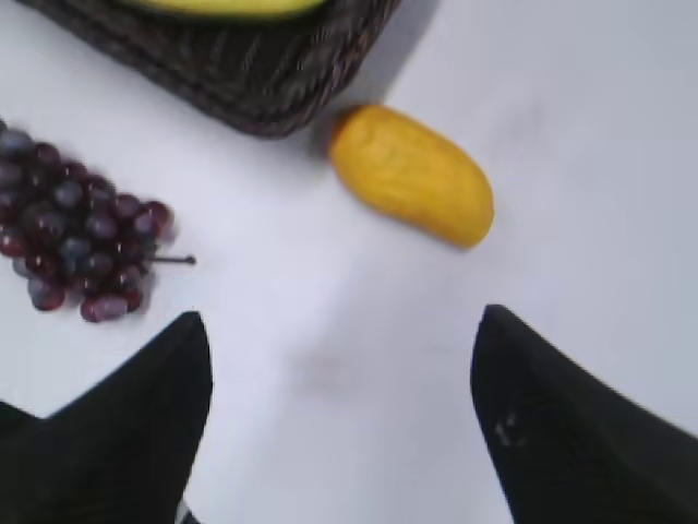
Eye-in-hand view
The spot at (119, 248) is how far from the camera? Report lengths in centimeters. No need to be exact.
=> It's 28 cm away.
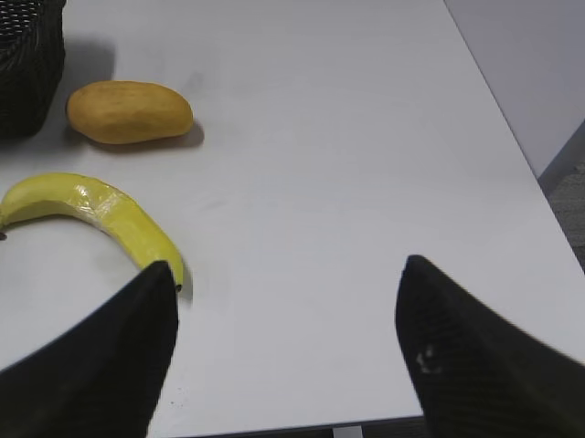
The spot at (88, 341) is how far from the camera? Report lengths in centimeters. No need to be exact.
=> It's 8 cm away.
